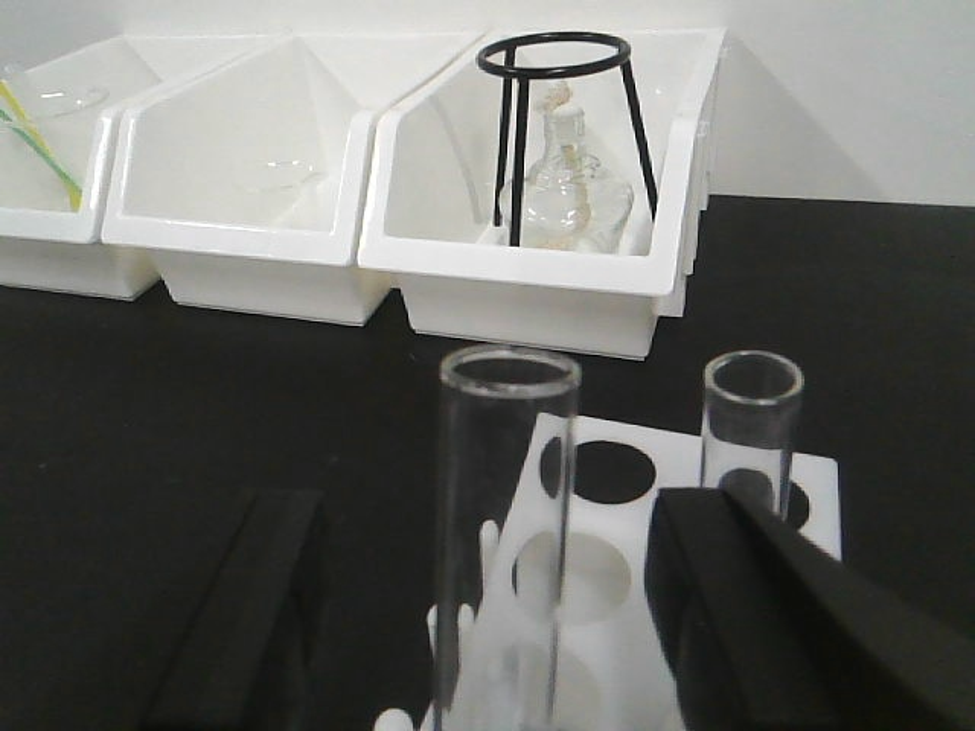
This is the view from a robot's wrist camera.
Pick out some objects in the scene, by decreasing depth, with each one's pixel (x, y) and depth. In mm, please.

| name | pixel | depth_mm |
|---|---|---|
| white plastic bin | [79, 98] | 553 |
| yellow green stick | [23, 128] | 513 |
| white plastic bin | [242, 183] | 503 |
| black metal ring stand | [497, 58] | 433 |
| clear glass flask | [572, 201] | 425 |
| white plastic bin | [427, 218] | 420 |
| white tube rack | [614, 675] | 137 |
| clear glass tube | [751, 402] | 120 |
| clear glass tube | [508, 413] | 96 |

